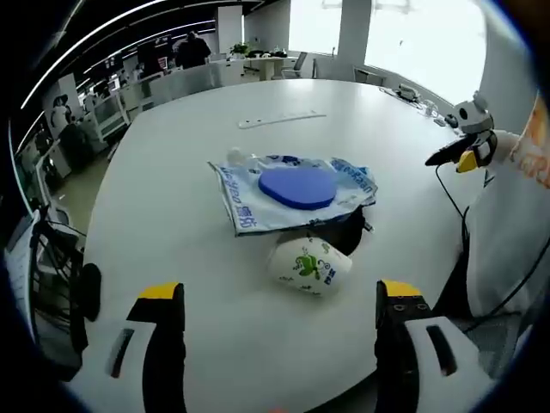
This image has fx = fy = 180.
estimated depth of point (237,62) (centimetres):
229.5
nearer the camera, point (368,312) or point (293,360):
point (293,360)
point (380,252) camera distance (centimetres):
23.8
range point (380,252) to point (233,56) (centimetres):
372.0
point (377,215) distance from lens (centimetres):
28.3
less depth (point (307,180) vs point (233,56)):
point (307,180)
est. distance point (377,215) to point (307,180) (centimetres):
15.1
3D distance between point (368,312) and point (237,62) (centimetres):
338.7
